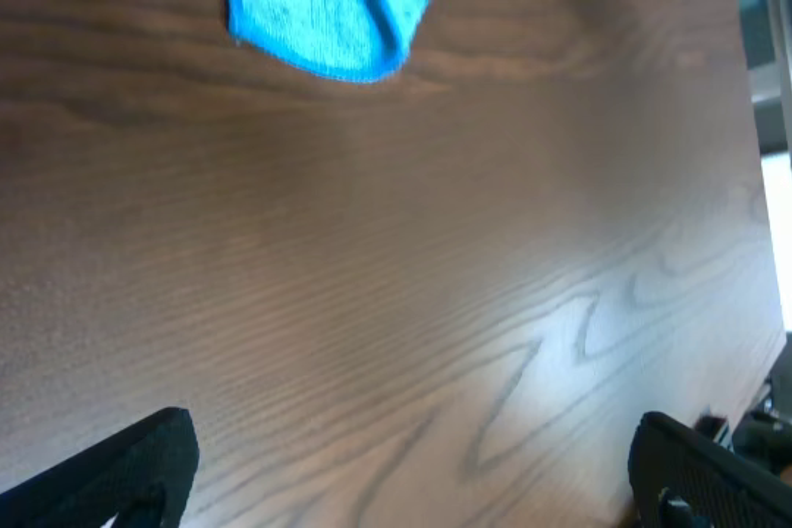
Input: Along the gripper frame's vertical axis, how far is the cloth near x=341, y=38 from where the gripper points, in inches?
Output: 2.7 inches up
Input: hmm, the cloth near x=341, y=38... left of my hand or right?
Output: left
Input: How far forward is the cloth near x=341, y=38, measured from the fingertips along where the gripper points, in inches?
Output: 7.8 inches
